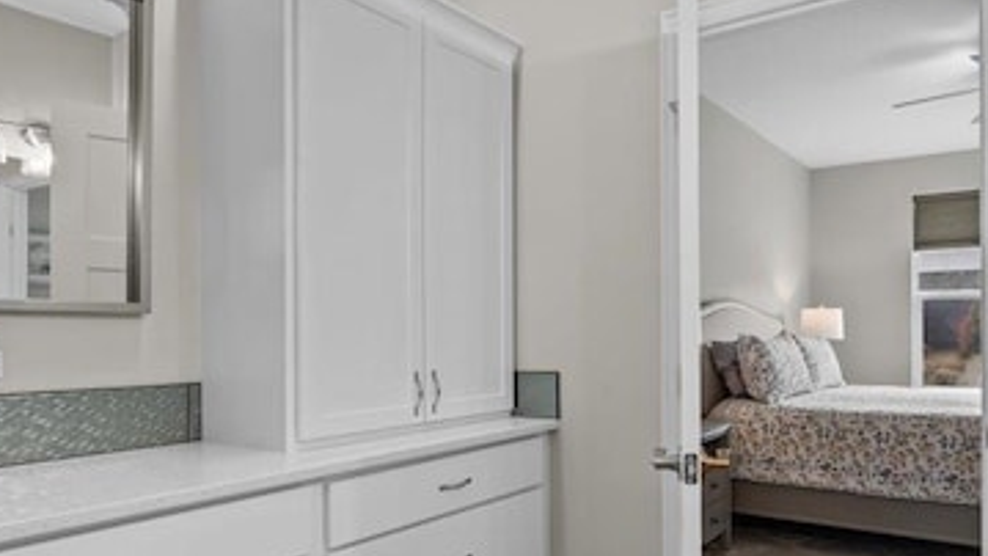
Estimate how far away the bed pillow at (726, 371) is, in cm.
464.8
